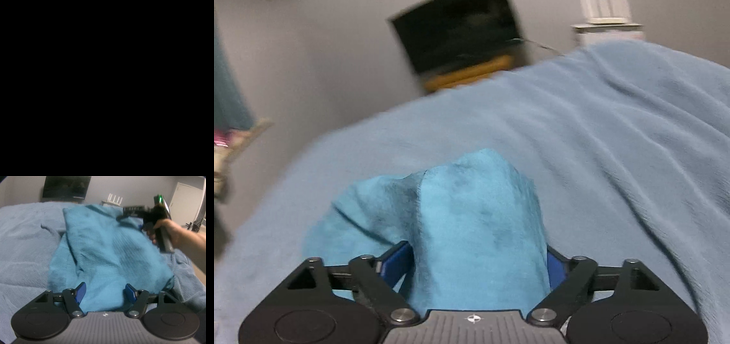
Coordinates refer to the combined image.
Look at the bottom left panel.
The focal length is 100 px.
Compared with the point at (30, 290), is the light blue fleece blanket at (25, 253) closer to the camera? no
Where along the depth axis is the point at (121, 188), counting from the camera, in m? It's roughly 1.537 m from the lens.
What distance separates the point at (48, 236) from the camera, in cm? 32.4 cm from the camera.
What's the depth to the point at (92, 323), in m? 0.052 m from the camera.
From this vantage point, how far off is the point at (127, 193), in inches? It's roughly 63.4 in from the lens.
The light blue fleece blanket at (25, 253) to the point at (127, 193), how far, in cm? 211.3 cm
